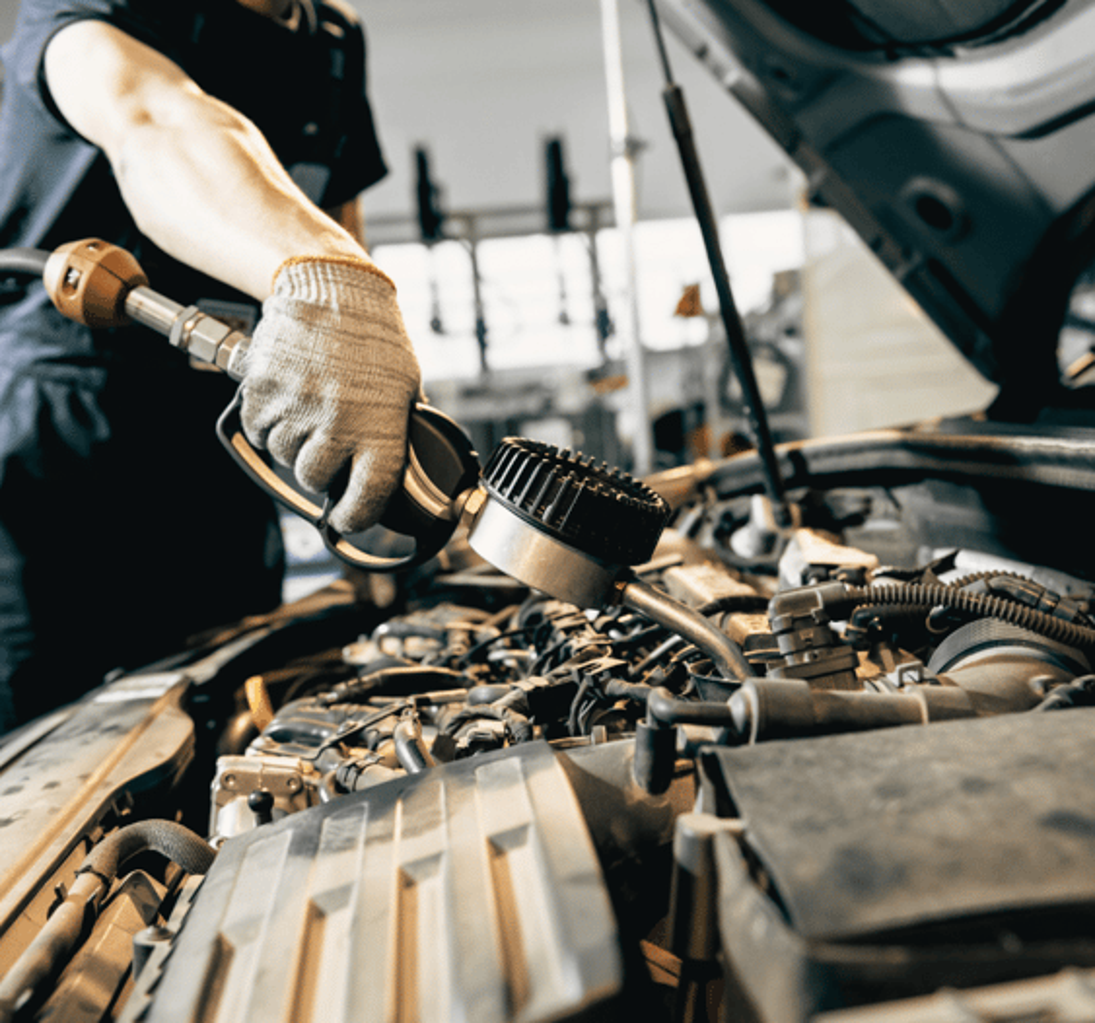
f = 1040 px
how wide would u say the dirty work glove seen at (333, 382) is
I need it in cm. Around 9.6cm.
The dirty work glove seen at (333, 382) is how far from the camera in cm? Around 55.8cm.
